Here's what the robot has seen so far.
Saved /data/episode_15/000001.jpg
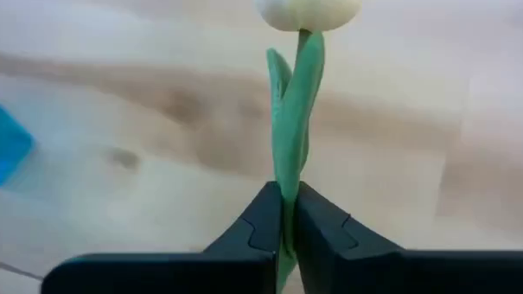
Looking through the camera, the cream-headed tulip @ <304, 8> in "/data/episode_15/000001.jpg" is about 86 mm away.
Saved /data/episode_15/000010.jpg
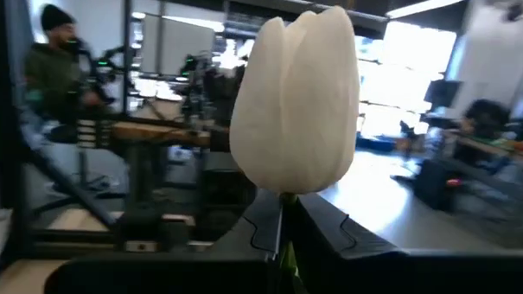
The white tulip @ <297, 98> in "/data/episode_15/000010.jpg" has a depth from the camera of 83 mm.
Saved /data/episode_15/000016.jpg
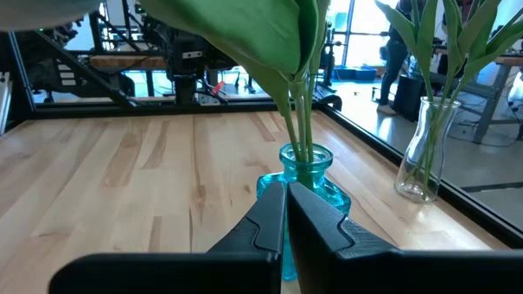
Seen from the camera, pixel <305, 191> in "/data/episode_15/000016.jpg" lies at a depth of 95 mm.
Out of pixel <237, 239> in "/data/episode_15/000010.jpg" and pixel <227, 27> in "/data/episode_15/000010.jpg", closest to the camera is pixel <237, 239> in "/data/episode_15/000010.jpg".
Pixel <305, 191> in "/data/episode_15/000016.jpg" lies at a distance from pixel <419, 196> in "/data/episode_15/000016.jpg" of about 372 mm.
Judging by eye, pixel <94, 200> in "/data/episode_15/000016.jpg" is 377 mm from the camera.
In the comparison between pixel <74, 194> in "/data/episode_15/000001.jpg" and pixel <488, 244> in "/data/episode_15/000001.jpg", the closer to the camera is pixel <488, 244> in "/data/episode_15/000001.jpg".
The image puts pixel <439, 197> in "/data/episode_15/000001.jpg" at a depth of 153 mm.
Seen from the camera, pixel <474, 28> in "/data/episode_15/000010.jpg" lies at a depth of 4124 mm.
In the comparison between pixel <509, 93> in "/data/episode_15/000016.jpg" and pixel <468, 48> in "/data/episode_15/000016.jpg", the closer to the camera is pixel <468, 48> in "/data/episode_15/000016.jpg".
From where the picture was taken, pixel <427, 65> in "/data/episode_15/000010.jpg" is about 4549 mm away.
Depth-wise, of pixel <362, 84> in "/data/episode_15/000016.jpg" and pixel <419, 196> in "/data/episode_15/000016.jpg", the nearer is pixel <419, 196> in "/data/episode_15/000016.jpg".
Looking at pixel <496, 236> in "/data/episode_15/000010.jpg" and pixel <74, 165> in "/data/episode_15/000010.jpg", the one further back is pixel <496, 236> in "/data/episode_15/000010.jpg".
